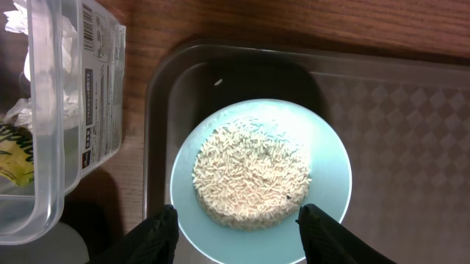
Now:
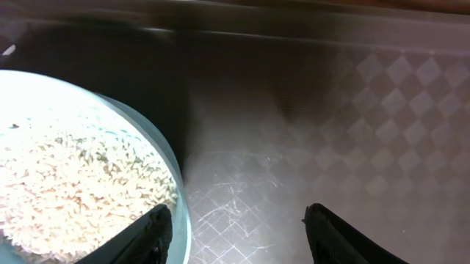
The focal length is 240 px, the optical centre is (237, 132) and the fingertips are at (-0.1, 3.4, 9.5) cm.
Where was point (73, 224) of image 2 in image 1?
[251, 196]
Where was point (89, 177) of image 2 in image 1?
[260, 165]
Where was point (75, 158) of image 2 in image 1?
[251, 153]
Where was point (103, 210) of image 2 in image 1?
[267, 187]
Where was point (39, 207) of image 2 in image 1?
[232, 185]
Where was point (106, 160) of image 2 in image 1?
[269, 155]
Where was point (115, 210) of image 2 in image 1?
[274, 187]
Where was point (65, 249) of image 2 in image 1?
[243, 213]
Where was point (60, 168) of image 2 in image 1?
[243, 160]
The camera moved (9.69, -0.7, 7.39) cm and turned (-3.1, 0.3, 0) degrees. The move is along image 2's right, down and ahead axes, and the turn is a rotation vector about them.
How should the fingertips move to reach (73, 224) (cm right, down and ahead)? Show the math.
Match in image 1: (251, 196)
Lens distortion: small
Corrected for the turn = (251, 196) rotated by (3.1, -0.3, 0) degrees = (250, 182)
Parallax in x = 250 - 73 = 177 px
Pixels from centre = 250 - 237 = 13 px
Depth = (focal length × move right - pixels from centre × move ahead) / parallax = (240 × 9.69 - 13 × 7.39) / 177 = (2325.6 - 96.07) / 177 = 2229.53 / 177 = 12.6 cm
Right of the camera = (x - centre x) × depth / focal length = (73 - 237) × 12.6 / 240 = -8.6 cm
Down from the camera = (y - centre y) × depth / focal length = (224 - 132) × 12.6 / 240 = 4.8 cm
From the fingertips = (right, down, depth) - fingertips = (-8.6, 4.8, 12.6) - (-0.1, 3.4, 9.5) = (-8.5, 1.4, 3.1) cm
Between the fingers? no
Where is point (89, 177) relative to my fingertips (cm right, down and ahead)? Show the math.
Match in image 1: (260, 165)
Lens distortion: small
Corrected for the turn = (260, 165) rotated by (3.1, -0.3, 0) degrees = (259, 152)
Parallax in x = 259 - 89 = 170 px
Pixels from centre = 259 - 237 = 22 px
Depth = (focal length × move right - pixels from centre × move ahead) / parallax = (240 × 9.69 - 22 × 7.39) / 170 = (2325.6 - 162.58) / 170 = 2163.02 / 170 = 12.7 cm
Right of the camera = (x - centre x) × depth / focal length = (89 - 237) × 12.7 / 240 = -7.8 cm
Down from the camera = (y - centre y) × depth / focal length = (177 - 132) × 12.7 / 240 = 2.4 cm
From the fingertips = (right, down, depth) - fingertips = (-7.8, 2.4, 12.7) - (-0.1, 3.4, 9.5) = (-7.7, -1.0, 3.2) cm
Between the fingers? no
